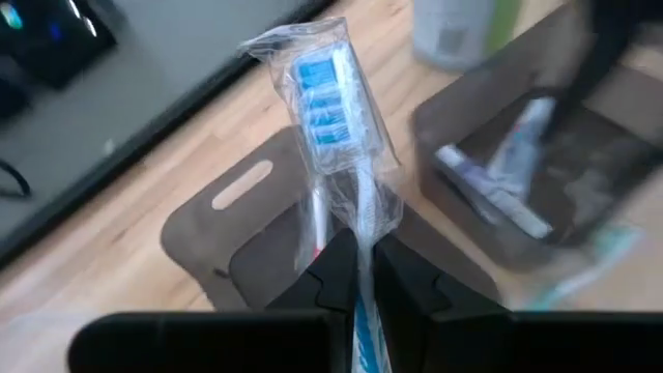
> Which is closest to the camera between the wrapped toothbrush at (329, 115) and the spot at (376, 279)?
the spot at (376, 279)
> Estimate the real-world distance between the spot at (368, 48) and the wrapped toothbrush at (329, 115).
around 32.9 cm
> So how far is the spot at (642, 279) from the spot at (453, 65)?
around 24.9 cm
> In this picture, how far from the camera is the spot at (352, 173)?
around 11.7 cm
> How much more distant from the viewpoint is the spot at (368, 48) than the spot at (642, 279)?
around 16.9 cm
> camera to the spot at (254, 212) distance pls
around 29.1 cm
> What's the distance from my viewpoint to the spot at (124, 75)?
around 183.9 cm
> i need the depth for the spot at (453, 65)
around 35.8 cm
